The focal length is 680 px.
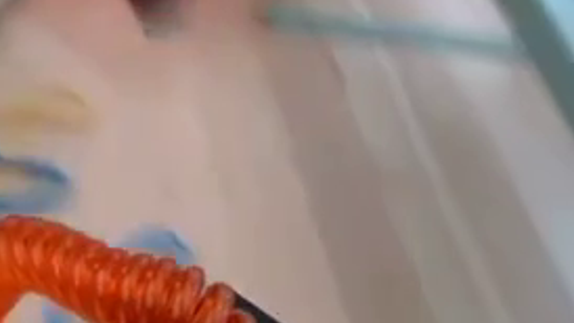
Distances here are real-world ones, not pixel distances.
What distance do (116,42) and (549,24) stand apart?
0.21 metres

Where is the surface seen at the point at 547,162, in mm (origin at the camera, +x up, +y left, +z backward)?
(-2, -154, -457)

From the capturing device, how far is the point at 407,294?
34.6cm

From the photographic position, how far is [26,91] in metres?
0.32

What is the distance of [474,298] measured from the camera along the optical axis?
1.192 feet

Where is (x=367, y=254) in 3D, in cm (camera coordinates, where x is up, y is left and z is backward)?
(-4.7, -3.8, -34.9)

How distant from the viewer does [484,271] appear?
377mm

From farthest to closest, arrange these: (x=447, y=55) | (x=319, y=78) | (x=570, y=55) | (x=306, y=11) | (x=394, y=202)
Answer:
(x=447, y=55) > (x=306, y=11) > (x=319, y=78) > (x=394, y=202) > (x=570, y=55)

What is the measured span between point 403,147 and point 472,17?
0.16 meters

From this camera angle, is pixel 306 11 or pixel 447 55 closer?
pixel 306 11

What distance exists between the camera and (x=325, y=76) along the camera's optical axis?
1.369 feet

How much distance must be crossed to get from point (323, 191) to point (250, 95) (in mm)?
68

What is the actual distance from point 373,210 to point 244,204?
0.07 m

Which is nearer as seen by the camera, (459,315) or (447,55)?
(459,315)

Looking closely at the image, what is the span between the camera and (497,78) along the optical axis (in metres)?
0.49

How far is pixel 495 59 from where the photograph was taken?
50.0 cm

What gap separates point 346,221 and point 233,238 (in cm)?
6.6

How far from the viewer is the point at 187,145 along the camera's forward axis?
0.34 metres

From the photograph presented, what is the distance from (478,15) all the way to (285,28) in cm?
16.7

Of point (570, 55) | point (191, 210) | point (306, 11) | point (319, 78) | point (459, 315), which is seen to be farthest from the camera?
point (306, 11)

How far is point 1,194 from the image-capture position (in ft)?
0.92

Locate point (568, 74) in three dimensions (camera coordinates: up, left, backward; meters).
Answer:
(0.025, -0.081, -0.226)
